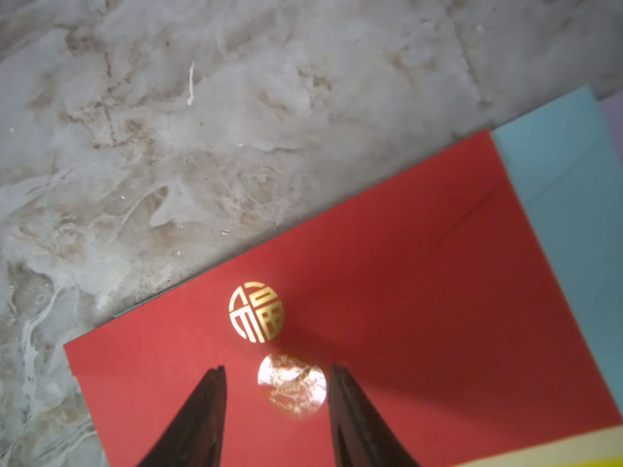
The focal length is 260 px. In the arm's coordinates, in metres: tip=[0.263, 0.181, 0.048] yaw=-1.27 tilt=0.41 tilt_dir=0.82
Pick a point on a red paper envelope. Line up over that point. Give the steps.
Red paper envelope: pixel (409, 287)
Spot straight below the gripper: (289, 348)
Error right in the image ≈ 0.048 m
Error up in the image ≈ 0.029 m
Image right, in the arm's axes = (cos(yaw), sin(yaw)) = (cos(-1.27), sin(-1.27)) = (0.296, -0.955)
Image up, in the arm's axes = (-sin(yaw), cos(yaw)) = (0.955, 0.296)
Move = error right * image right + error up * image up = 0.048 * (0.296, -0.955) + 0.029 * (0.955, 0.296) = (0.042, -0.037) m
Target = tip + move = (0.263, 0.181) + (0.042, -0.037) = (0.305, 0.144) m
Distance to move = sqrt(0.042^2 + (-0.037)^2) = 0.056 m
Already lined up (within 0.02 m)? 0.056 >= 0.02, so no
